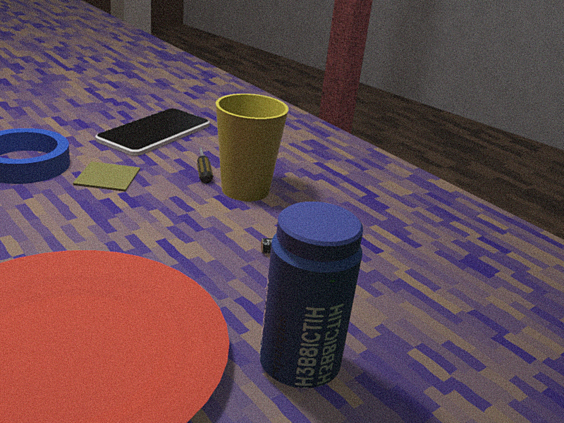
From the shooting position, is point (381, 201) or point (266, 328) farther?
point (381, 201)

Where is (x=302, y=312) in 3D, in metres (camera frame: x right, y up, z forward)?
(0.013, -0.066, 0.404)

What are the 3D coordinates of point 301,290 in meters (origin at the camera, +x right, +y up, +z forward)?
(0.012, -0.050, 0.396)

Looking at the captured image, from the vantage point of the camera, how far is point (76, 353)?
44.5 centimetres

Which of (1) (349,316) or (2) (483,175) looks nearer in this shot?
(1) (349,316)

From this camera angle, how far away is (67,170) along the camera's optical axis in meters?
0.705

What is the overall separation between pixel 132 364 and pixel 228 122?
284mm

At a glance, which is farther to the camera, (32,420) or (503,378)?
(503,378)

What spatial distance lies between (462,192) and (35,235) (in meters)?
0.488

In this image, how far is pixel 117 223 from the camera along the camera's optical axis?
61.4 centimetres

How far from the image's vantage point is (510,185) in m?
2.593

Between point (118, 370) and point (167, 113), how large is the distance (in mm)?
503

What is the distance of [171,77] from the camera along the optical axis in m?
1.040

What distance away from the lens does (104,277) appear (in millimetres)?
517

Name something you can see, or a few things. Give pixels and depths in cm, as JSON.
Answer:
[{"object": "tile", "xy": [107, 176], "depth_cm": 69.4}, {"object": "screwdriver", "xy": [204, 168], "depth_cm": 71.2}, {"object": "jar", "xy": [310, 293], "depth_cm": 39.6}, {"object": "cup", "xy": [249, 143], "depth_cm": 64.0}]

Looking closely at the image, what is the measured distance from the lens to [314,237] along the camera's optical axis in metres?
0.384

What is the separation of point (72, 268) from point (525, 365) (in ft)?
1.237

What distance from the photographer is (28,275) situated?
1.662 ft
